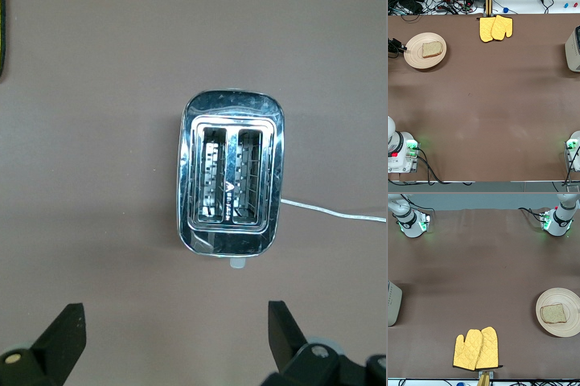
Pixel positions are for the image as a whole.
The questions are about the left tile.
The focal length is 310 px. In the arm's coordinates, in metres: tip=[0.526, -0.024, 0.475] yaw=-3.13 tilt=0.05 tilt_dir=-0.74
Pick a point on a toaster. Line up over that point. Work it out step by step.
Toaster: pixel (231, 185)
Spot straight below the gripper: (195, 217)
Gap right in the picture: about 0.054 m
Gap up in the picture: about 0.047 m
Picture right, in the arm's axes = (cos(yaw), sin(yaw)) = (cos(-3.13), sin(-3.13)) = (-1.000, -0.012)
Picture up, in the arm's axes = (-sin(yaw), cos(yaw)) = (0.012, -1.000)
Move = gap right * picture right + gap up * picture up = 0.054 * (-1.000, -0.012) + 0.047 * (0.012, -1.000) = (-0.053, -0.048) m
Goal = tip + move = (0.526, -0.024) + (-0.053, -0.048) = (0.473, -0.072) m
Distance to move = sqrt((-0.053)^2 + (-0.048)^2) = 0.072 m
Lined up before moving (within 0.02 m)? 0.072 >= 0.02, so no
